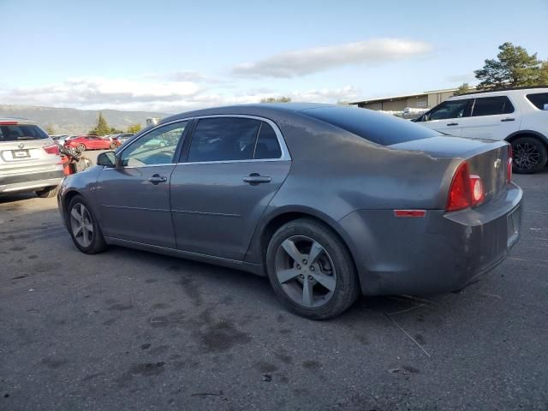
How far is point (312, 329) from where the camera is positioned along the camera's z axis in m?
3.03

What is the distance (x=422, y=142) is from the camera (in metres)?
3.15

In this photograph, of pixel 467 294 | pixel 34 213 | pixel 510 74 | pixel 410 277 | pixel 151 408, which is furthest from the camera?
pixel 510 74

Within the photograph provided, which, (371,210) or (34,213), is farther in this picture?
(34,213)

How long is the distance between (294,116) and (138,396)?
2.14 m

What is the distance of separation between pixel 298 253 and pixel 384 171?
2.78 ft

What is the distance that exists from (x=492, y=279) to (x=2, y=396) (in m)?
3.58

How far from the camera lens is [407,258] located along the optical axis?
8.90ft

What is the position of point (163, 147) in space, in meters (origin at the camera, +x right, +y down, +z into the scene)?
(-1.05, -0.55, 4.19)

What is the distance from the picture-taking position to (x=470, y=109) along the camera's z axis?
976cm

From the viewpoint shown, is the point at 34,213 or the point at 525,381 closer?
the point at 525,381

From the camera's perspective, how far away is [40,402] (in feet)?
7.72

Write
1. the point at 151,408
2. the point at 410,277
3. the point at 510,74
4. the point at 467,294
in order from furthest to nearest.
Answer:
the point at 510,74 > the point at 467,294 > the point at 410,277 > the point at 151,408

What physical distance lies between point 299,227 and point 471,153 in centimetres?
120

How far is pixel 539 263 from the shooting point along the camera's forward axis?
13.2 feet

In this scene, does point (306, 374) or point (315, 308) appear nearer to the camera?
point (306, 374)

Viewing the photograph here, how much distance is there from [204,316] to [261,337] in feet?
1.88

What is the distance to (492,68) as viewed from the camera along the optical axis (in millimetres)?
63188

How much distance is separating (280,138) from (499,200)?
161 centimetres

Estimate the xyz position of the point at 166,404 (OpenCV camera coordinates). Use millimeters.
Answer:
(-555, 1028, 2287)

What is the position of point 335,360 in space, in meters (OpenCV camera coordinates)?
(0.36, 0.92, 2.64)

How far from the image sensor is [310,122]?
127 inches

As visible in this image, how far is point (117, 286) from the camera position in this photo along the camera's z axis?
401cm
